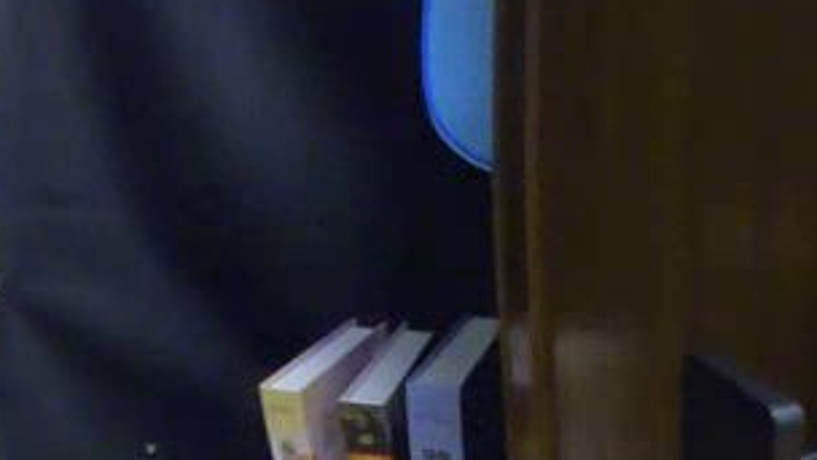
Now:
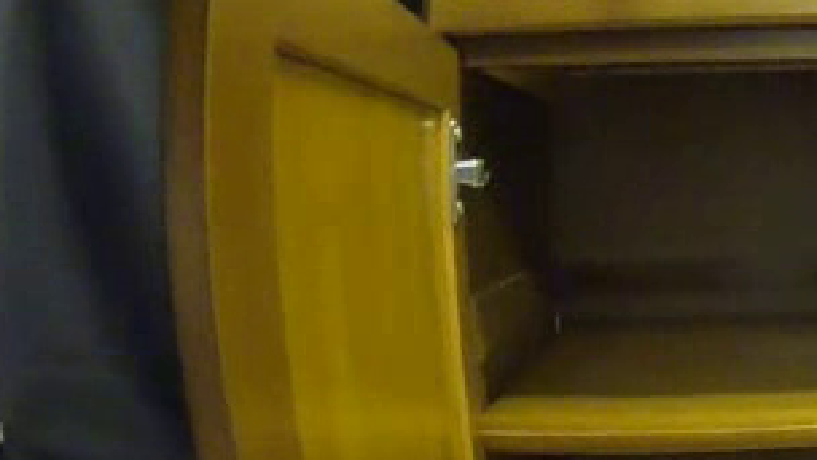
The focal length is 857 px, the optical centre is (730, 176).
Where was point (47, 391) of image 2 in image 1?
[43, 236]
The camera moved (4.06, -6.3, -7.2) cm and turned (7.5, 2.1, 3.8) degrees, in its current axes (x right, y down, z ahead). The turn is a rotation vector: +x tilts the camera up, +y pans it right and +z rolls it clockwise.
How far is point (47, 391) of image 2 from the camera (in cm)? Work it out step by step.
Same point in image 1: (43, 236)
Lens distortion: too large to triangulate
Depth by eye ≈ 71.3 cm
